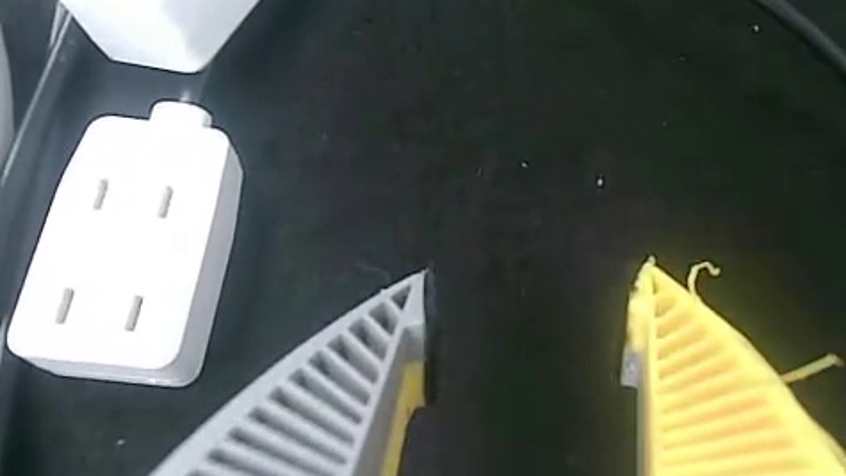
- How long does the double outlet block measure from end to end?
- 55 millimeters
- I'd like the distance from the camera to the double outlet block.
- 149 millimeters
